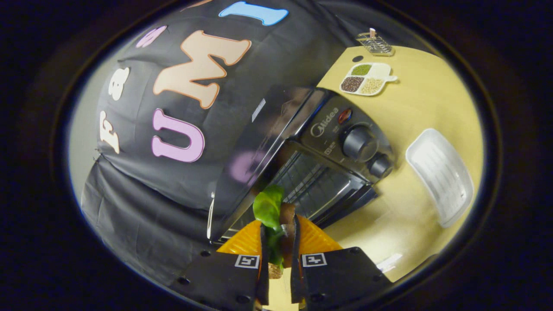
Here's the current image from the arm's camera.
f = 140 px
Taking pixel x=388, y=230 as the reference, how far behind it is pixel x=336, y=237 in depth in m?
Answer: roughly 0.072 metres
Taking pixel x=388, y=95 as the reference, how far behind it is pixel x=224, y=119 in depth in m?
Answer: roughly 0.334 metres
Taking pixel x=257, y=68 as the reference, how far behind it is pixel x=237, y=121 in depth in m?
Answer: roughly 0.146 metres
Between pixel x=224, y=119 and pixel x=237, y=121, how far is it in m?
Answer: roughly 0.059 metres
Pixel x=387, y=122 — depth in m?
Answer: roughly 0.209 metres
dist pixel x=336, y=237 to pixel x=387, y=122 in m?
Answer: roughly 0.273 metres
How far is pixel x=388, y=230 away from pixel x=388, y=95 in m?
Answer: roughly 0.305 metres
